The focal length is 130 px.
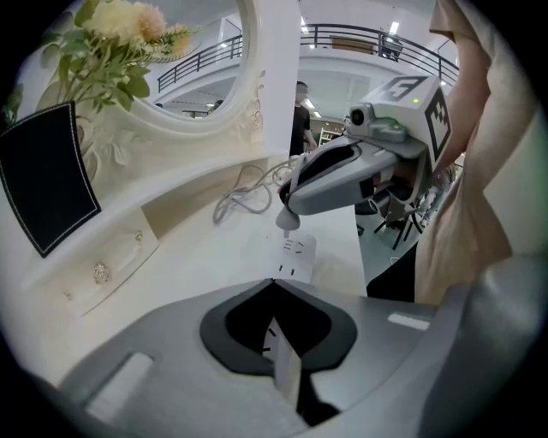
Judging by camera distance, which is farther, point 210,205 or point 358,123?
point 210,205

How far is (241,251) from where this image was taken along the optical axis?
0.592 ft

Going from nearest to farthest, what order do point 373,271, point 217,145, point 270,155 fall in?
1. point 217,145
2. point 270,155
3. point 373,271

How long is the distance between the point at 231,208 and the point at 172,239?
0.426 feet

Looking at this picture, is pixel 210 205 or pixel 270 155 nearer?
pixel 210 205

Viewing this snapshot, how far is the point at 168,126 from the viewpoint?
0.18m

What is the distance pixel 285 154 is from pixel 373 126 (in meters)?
0.49

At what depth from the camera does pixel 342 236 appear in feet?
0.75

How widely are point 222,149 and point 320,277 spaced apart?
0.41 meters

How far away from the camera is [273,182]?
0.40 meters

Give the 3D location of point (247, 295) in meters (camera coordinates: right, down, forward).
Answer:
(-0.018, 0.054, 0.079)

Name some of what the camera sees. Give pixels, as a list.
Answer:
- white rectangular plastic power strip [296, 255]

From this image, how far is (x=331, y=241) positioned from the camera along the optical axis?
0.705 feet

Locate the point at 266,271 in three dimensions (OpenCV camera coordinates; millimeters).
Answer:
(-9, 68, 153)

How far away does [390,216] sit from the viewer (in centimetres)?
13.0

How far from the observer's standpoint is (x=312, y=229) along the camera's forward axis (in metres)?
0.24

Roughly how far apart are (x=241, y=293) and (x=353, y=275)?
0.536ft

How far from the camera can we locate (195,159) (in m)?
0.28
